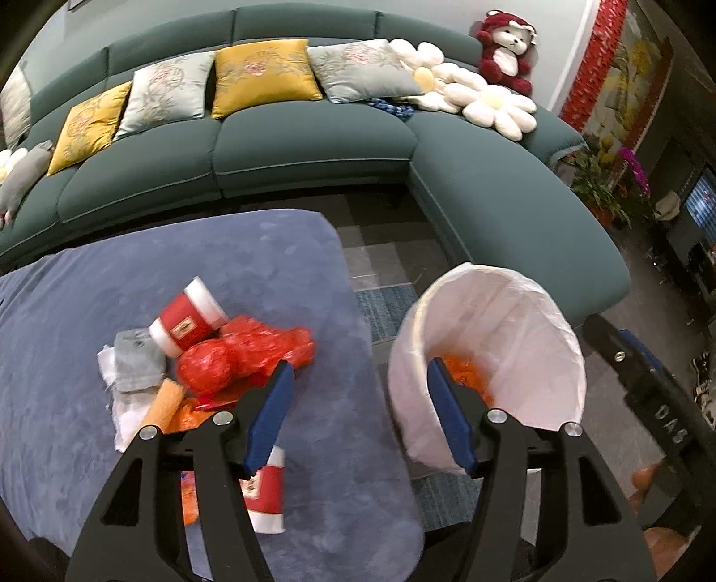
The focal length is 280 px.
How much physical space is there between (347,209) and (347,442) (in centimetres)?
101.7

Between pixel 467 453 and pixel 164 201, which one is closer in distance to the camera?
pixel 467 453

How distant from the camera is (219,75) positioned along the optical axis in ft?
2.53

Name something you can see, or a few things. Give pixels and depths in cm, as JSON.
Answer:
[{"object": "blue-covered table", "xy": [268, 250], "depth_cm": 39.9}]

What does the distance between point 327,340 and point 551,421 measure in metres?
0.31

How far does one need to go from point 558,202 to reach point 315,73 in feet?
3.53

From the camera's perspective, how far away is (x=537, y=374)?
0.33 m

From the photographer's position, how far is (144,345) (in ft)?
0.87

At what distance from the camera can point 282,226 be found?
0.43 metres

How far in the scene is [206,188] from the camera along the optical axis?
0.77 meters

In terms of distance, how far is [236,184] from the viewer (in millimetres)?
790

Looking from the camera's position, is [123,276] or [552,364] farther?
[123,276]

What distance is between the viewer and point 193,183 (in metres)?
0.72

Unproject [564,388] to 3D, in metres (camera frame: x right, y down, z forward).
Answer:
(0.264, 0.127, 0.266)

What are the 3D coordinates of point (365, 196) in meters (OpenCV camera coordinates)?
(0.027, -0.426, 1.209)

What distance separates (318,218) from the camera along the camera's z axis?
0.45 meters

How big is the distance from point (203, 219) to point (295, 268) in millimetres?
208

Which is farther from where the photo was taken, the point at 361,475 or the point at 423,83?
the point at 423,83
